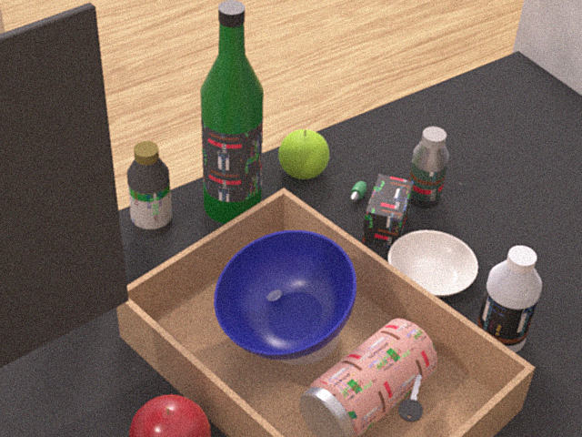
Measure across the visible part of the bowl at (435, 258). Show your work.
True span ≈ 10.4 cm
Edges: (403, 236), (470, 284)
Apparent span = √((470 - 403)² + (284 - 236)²) = 82 px
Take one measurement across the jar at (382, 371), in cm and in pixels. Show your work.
True span ≈ 16.0 cm
Edges: (310, 429), (427, 337)
Apparent span = √((427 - 310)² + (429 - 337)²) = 149 px
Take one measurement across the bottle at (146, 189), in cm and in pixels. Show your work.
True span ≈ 5.1 cm
Edges: (128, 191), (169, 187)
Apparent span = √((169 - 128)² + (191 - 187)²) = 41 px
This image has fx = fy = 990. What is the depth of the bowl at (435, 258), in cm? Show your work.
Depth = focal length × true span / apparent span = 990 × 10.4 / 82 = 125.6 cm
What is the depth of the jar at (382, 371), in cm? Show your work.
Depth = focal length × true span / apparent span = 990 × 16.0 / 149 = 106.3 cm
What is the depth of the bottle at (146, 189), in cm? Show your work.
Depth = focal length × true span / apparent span = 990 × 5.1 / 41 = 123.1 cm
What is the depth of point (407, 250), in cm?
124.8
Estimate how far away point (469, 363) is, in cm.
110.8
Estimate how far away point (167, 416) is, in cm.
97.6
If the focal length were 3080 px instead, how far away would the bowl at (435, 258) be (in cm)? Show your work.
Depth = focal length × true span / apparent span = 3080 × 10.4 / 82 = 390.6 cm
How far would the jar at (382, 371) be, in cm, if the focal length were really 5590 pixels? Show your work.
Depth = focal length × true span / apparent span = 5590 × 16.0 / 149 = 600.3 cm
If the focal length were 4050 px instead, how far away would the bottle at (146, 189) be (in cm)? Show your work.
Depth = focal length × true span / apparent span = 4050 × 5.1 / 41 = 503.8 cm
